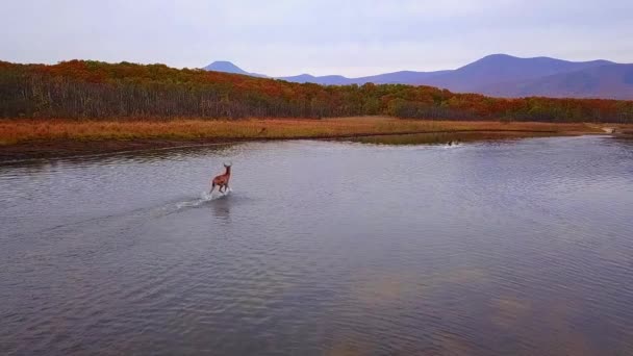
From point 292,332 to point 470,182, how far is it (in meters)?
23.3

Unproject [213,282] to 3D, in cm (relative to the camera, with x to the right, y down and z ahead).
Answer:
(-280, 286, 1348)

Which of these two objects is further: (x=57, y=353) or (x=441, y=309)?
(x=441, y=309)

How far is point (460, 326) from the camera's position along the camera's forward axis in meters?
11.1

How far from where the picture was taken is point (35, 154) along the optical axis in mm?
38688

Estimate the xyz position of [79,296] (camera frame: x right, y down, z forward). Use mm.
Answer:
(-5815, 2901, 12125)

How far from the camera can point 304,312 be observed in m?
11.7

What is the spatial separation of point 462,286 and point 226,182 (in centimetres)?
1406

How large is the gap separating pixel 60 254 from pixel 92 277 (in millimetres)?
2373

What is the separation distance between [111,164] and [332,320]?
93.0ft

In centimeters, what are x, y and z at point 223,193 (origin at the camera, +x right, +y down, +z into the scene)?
(-472, 76, 2502)

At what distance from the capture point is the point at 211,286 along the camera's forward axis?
13188 millimetres

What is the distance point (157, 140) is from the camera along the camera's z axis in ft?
171

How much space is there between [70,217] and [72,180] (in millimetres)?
9805

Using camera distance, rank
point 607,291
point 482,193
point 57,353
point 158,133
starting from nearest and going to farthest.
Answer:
point 57,353, point 607,291, point 482,193, point 158,133

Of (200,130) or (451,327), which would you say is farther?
(200,130)

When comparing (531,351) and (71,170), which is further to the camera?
(71,170)

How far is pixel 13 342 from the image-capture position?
9.72 meters

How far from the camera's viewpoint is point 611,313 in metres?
12.0

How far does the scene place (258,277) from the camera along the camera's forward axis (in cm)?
1394

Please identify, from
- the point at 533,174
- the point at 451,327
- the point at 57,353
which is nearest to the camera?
the point at 57,353

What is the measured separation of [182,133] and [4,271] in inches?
1751

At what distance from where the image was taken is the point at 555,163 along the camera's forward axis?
4175cm
